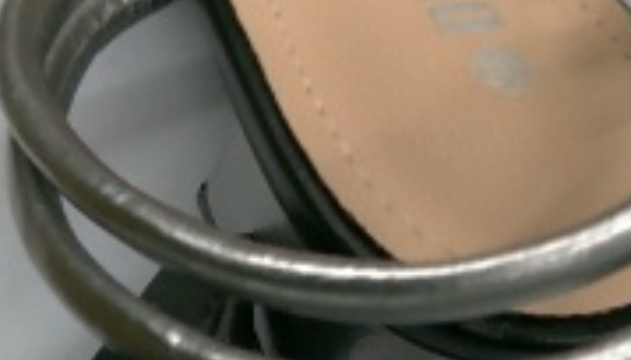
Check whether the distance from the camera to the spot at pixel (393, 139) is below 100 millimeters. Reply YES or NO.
YES
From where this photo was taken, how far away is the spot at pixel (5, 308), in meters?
0.116 meters
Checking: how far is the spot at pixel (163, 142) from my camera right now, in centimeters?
13.8 centimeters
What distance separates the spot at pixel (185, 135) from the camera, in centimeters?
13.9 centimeters
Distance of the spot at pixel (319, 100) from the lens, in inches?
2.7 inches
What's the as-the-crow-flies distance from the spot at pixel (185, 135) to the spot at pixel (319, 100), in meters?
0.074 meters
